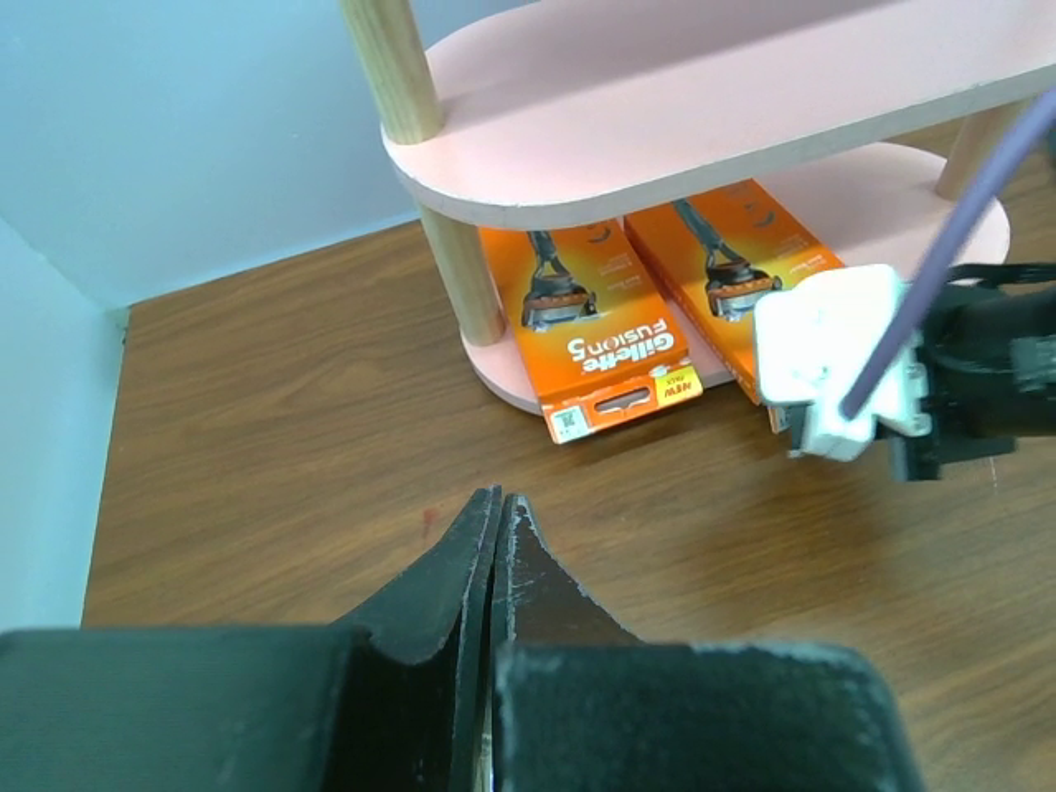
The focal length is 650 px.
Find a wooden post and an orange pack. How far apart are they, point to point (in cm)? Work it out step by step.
Wooden post: pixel (984, 127), depth ≈ 41.8 cm
Orange pack: pixel (599, 339), depth ≈ 41.4 cm
Gap across the image ≈ 29.0 cm
Depth gap = 41.8 − 41.4 = 0.4 cm
Straight-line distance = √(gap across the image² + depth gap²) = √(29.0² + 0.4²) = 29.0 cm
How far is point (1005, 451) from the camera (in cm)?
27.8
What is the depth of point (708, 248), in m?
0.44
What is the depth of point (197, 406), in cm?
49.7
